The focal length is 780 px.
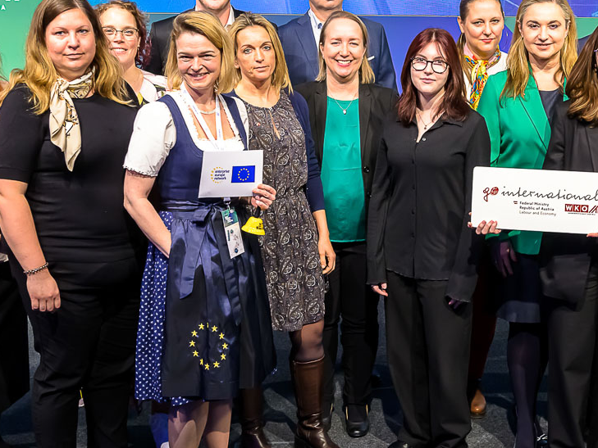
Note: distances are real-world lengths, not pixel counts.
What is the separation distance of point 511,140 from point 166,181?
4.47ft

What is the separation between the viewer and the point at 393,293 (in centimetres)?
315

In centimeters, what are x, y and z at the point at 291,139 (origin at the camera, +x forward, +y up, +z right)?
(295, 32, -2)

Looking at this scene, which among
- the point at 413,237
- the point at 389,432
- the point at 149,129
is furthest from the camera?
the point at 389,432

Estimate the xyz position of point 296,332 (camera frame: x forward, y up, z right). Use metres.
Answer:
(3.26, -0.44, 0.00)

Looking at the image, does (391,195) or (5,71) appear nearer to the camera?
(391,195)

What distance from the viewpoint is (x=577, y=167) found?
277 centimetres

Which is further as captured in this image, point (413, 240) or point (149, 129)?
point (413, 240)

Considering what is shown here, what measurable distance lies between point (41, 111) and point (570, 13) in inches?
80.4

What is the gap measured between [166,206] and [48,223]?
15.6 inches

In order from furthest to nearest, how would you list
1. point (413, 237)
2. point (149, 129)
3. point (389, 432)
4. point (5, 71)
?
point (5, 71), point (389, 432), point (413, 237), point (149, 129)

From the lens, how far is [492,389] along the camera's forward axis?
4063 mm

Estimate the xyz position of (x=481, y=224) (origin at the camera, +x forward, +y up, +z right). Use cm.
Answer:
(281, 0, 67)

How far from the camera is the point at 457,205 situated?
2967 mm

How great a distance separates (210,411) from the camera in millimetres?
2895

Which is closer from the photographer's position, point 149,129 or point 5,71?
point 149,129

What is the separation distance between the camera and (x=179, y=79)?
2697mm

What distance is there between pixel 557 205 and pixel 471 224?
32 centimetres

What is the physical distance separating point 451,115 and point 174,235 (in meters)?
1.12

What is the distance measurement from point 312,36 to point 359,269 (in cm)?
116

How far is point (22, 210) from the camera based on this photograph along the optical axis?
8.64ft

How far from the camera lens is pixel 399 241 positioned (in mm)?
3050

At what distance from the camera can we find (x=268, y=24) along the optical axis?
10.0 feet
